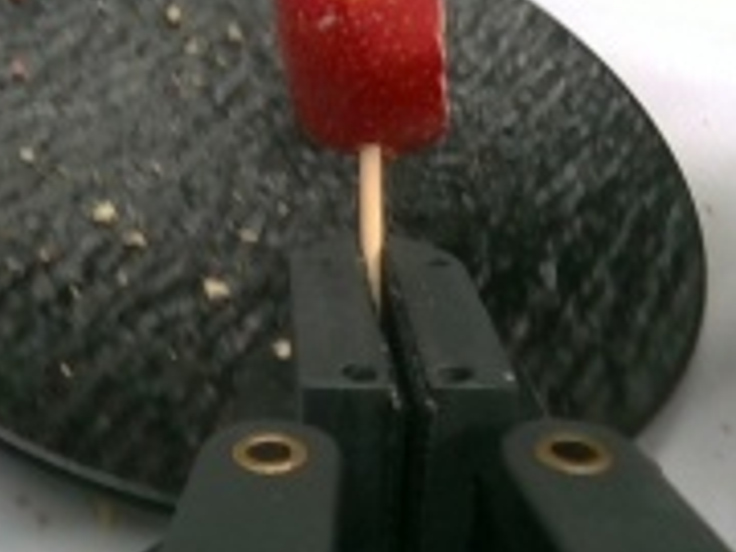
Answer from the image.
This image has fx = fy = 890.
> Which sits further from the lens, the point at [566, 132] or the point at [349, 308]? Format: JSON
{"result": "point at [566, 132]"}
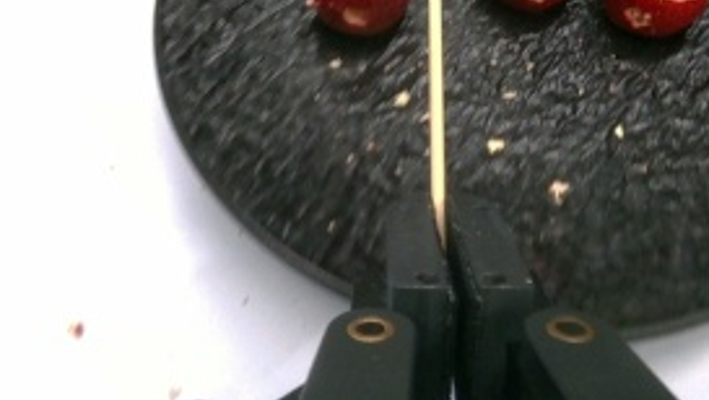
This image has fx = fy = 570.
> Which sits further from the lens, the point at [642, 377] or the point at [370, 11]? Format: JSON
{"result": "point at [370, 11]"}
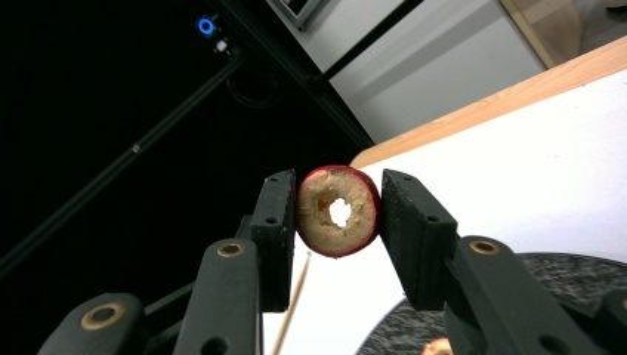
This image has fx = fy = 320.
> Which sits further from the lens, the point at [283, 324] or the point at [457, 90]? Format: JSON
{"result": "point at [457, 90]"}
